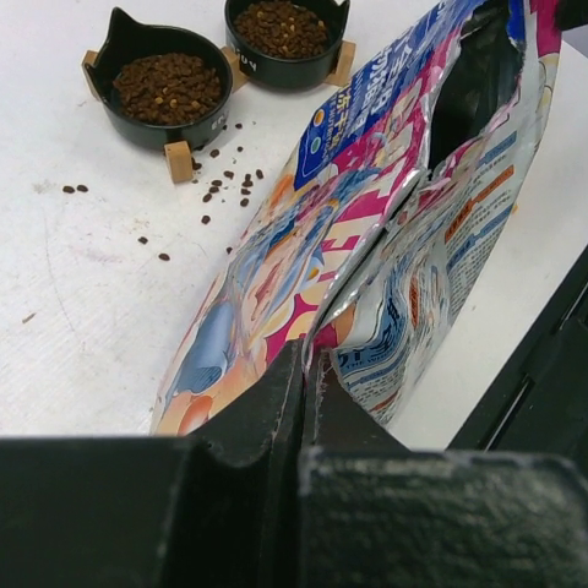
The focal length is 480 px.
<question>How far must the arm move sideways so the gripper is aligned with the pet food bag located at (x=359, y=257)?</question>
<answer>It comes to 1.5 centimetres right.</answer>
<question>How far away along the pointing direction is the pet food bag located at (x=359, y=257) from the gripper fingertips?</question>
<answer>Roughly 2.3 centimetres ahead of the tips.</answer>
